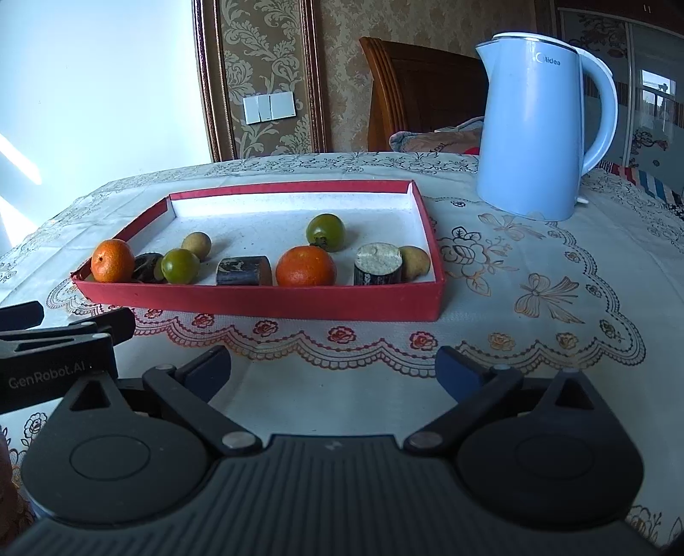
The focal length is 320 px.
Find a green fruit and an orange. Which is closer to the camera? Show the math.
Green fruit: pixel (326, 228), depth ≈ 26.9 cm
Orange: pixel (307, 265), depth ≈ 21.8 cm
Compare the depths: 21.8 < 26.9
Answer: orange
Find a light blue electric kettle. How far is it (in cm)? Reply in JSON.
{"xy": [533, 157], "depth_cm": 30.6}
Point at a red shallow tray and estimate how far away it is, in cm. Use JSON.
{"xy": [417, 300], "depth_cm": 19.4}
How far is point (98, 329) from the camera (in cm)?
14.1
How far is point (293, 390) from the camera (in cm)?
16.9
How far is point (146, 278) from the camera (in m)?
0.248
